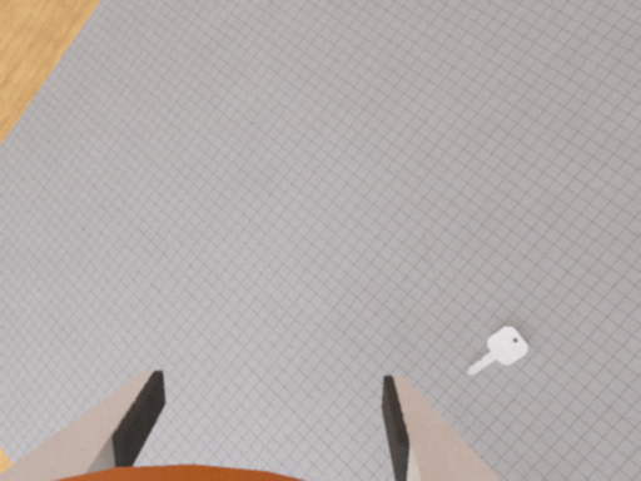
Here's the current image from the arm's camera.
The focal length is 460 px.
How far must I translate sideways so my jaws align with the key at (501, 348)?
Right 141 millimetres.
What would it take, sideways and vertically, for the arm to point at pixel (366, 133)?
Right 47 millimetres, up 41 millimetres.
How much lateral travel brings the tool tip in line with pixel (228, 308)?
Left 71 millimetres.
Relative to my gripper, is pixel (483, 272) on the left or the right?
Right.
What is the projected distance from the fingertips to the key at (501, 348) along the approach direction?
Approximately 209 millimetres.
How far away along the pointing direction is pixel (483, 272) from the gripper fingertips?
Approximately 235 millimetres.
